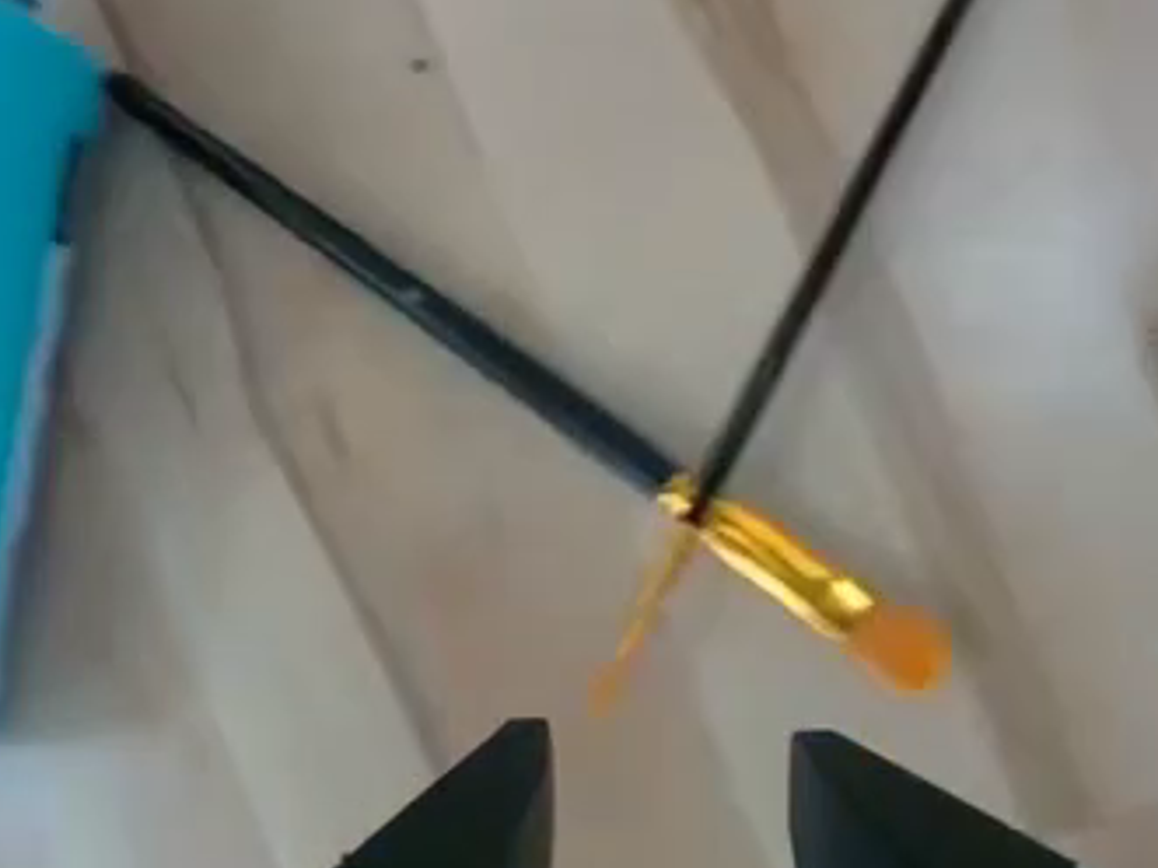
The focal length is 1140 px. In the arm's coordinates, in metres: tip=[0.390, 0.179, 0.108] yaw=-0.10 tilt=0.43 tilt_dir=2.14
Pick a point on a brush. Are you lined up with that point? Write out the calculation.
Brush: pixel (788, 582)
Spot straight below the gripper: (775, 677)
Error right in the picture ≈ 0.002 m
Error up in the picture ≈ 0.017 m
Picture right, in the arm's axes = (cos(yaw), sin(yaw)) = (cos(-0.10), sin(-0.10)) = (0.995, -0.100)
Picture up, in the arm's axes = (-sin(yaw), cos(yaw)) = (0.100, 0.995)
Move = error right * picture right + error up * picture up = 0.002 * (0.995, -0.100) + 0.017 * (0.100, 0.995) = (0.004, 0.017) m
Goal = tip + move = (0.390, 0.179) + (0.004, 0.017) = (0.394, 0.196) m
Length of the move = sqrt(0.004^2 + 0.017^2) = 0.017 m
Lined up (within 0.02 m)? 0.017 < 0.02, so yes
